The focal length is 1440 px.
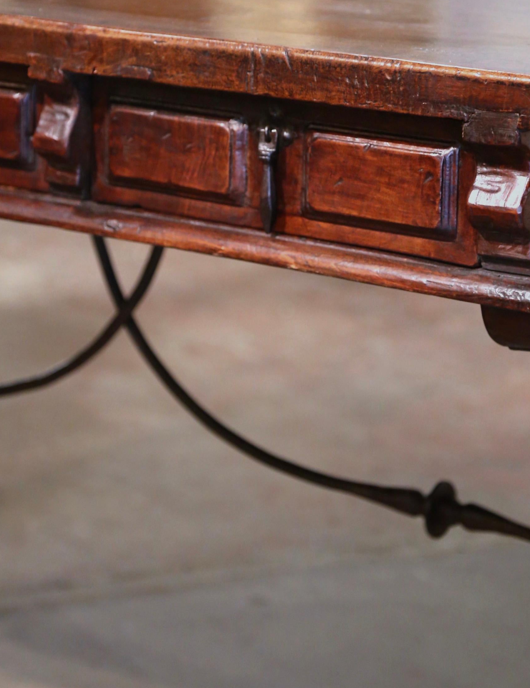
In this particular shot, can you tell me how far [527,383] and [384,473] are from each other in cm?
53

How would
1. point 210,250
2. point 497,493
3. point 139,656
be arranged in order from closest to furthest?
1. point 210,250
2. point 139,656
3. point 497,493

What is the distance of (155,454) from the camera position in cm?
251

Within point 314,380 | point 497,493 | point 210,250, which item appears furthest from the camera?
point 314,380

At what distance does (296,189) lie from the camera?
3.71ft

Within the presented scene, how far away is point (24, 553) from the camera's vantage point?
7.09 feet

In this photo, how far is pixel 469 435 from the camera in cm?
262

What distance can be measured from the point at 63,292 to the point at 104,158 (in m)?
2.11

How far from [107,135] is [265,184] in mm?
151

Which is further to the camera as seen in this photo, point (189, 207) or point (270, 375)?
point (270, 375)

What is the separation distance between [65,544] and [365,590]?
460 mm

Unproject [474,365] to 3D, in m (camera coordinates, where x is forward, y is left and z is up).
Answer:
(2.96, -0.43, -0.04)

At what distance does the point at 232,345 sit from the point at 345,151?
6.32ft

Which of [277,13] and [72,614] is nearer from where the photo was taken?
[277,13]

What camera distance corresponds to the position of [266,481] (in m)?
2.43

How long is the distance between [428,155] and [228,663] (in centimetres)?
101

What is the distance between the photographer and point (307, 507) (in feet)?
7.68

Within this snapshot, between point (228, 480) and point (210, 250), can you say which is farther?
point (228, 480)

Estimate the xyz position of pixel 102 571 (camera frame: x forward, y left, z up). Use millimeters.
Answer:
(2113, 237, -332)

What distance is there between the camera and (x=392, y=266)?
3.59 ft

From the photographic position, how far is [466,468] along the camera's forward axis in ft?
8.17

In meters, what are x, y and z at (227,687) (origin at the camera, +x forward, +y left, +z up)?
(1.83, 0.05, -0.43)

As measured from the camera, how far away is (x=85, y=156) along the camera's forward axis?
3.94 ft
